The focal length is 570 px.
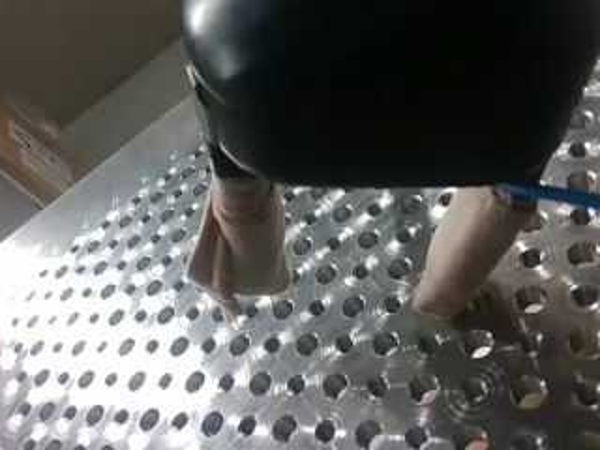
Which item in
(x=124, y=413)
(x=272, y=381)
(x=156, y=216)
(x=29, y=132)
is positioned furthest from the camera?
(x=29, y=132)

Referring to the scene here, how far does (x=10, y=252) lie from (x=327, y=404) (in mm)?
242

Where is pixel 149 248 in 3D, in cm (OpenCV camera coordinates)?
(-7.0, 1.1, 27.0)

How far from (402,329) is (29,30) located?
2.28 metres

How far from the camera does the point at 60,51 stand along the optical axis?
7.162ft

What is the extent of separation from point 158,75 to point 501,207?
7.279 ft

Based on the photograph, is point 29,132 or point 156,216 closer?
point 156,216

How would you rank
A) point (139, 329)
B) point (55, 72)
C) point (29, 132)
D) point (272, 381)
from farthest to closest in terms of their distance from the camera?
point (55, 72) → point (29, 132) → point (139, 329) → point (272, 381)

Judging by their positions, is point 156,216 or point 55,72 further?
point 55,72

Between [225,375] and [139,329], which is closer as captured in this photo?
[225,375]

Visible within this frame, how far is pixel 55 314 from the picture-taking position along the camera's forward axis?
27.2 centimetres

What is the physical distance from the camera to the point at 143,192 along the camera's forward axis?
0.30 m

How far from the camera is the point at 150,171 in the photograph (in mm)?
315

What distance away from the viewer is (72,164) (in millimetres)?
1793

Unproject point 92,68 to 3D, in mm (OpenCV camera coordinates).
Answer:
(-796, -602, 2270)

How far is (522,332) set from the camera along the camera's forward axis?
0.15 m

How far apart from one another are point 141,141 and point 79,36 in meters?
2.10

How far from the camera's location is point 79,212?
1.062 feet

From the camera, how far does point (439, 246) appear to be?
5.73 inches

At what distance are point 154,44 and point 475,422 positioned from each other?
2432 mm

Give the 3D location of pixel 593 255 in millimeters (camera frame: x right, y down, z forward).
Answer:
(83, 9, 158)

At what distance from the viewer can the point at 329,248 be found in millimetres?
212

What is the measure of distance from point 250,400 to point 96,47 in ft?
7.61
